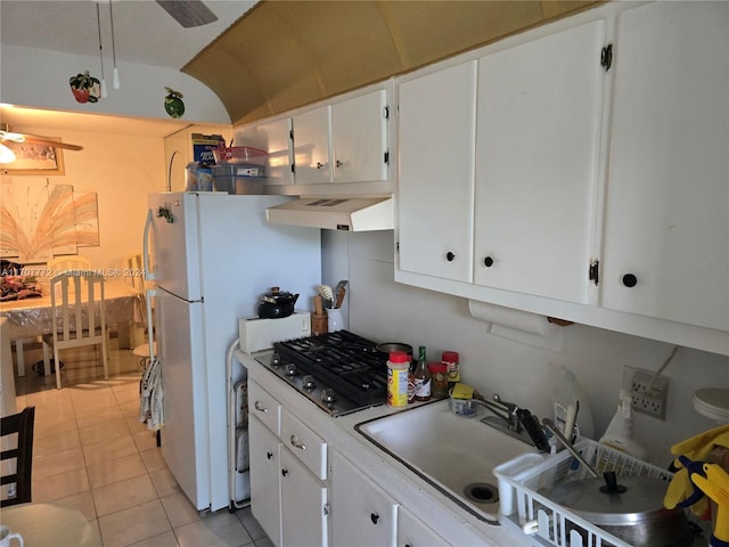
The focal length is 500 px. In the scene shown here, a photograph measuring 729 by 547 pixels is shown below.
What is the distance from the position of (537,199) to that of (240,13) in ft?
5.30

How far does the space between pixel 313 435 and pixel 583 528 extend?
1.06 m

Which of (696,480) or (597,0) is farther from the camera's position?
(597,0)

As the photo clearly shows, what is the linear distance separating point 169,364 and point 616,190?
2.52 meters

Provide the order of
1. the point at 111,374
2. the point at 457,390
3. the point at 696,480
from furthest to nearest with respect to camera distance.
the point at 111,374 > the point at 457,390 > the point at 696,480

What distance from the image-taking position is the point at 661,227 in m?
1.03

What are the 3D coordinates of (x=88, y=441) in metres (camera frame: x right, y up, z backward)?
(-1.91, -1.16, -3.43)

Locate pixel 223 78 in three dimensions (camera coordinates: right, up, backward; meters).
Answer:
(-0.81, 1.12, -2.85)

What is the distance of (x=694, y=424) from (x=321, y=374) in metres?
1.30

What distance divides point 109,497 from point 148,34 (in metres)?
2.48

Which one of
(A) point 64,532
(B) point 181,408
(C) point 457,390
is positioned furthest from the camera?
(B) point 181,408

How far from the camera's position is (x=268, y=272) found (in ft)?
8.77

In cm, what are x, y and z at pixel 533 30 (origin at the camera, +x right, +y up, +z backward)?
(43, 62, -127)

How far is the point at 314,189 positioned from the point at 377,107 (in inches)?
25.2

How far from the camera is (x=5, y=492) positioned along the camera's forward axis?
2.49 meters

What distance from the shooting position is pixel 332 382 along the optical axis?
200 cm

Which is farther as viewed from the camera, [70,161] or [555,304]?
[70,161]

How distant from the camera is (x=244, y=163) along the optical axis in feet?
9.10

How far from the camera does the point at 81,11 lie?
6.91ft

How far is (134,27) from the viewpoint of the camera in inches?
90.0

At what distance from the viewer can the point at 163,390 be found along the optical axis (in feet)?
9.75

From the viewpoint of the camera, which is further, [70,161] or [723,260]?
[70,161]

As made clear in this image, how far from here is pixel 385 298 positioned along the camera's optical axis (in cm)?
242
